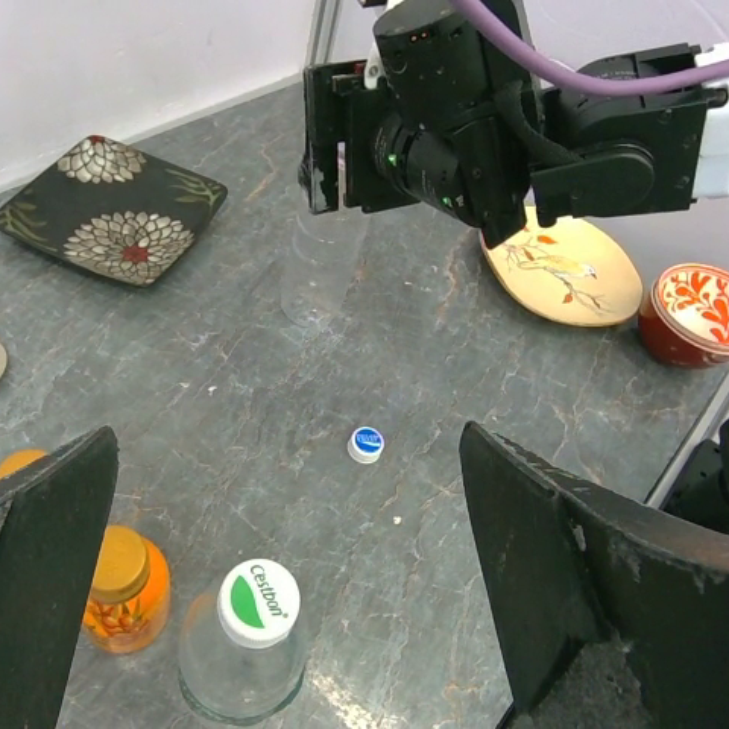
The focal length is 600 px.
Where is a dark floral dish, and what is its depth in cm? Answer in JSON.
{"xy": [113, 211], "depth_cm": 66.1}
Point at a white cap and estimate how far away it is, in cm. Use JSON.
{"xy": [258, 600], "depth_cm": 23.1}
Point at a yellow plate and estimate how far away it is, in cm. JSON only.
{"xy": [565, 269], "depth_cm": 72.7}
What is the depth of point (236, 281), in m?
0.64
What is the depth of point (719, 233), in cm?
69.1
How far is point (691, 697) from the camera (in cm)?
6.6
